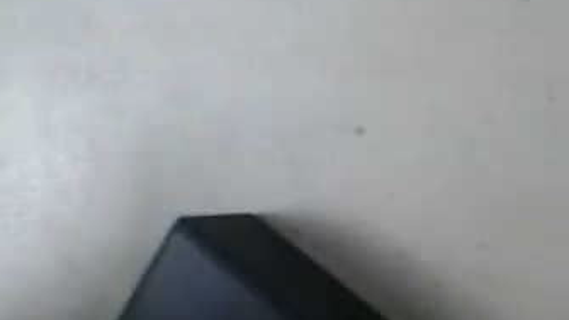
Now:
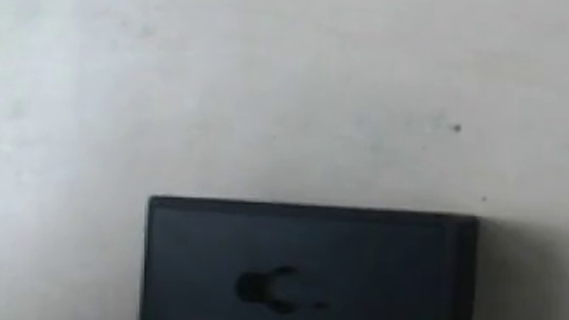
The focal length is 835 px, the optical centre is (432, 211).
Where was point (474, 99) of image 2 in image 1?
[372, 104]
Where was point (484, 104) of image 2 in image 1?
[381, 108]
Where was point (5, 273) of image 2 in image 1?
[3, 307]
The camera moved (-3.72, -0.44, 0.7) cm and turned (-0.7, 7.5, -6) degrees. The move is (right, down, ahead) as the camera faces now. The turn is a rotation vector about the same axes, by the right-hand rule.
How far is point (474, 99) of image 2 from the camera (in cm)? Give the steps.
In image 1: (372, 104)
Lens distortion: small
Corrected for the turn = (372, 104) rotated by (0.7, -7.5, 6) degrees = (273, 80)
Parallax in x = 273 - 474 = -201 px
Pixels from centre = 273 - 432 = -159 px
Depth = (focal length × move right - pixels from centre × move ahead) / parallax = (835 × (-3.72) - (-159) × 0.7) / (-201) = (-3106.2 - (-111.3)) / (-201) = -2994.9 / (-201) = 14.9 cm
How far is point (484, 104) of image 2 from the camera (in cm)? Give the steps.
In image 1: (381, 108)
Lens distortion: small
Corrected for the turn = (381, 108) rotated by (0.7, -7.5, 6) degrees = (282, 85)
Parallax in x = 282 - 484 = -202 px
Pixels from centre = 282 - 432 = -150 px
Depth = (focal length × move right - pixels from centre × move ahead) / parallax = (835 × (-3.72) - (-150) × 0.7) / (-202) = (-3106.2 - (-105)) / (-202) = -3001.2 / (-202) = 14.9 cm
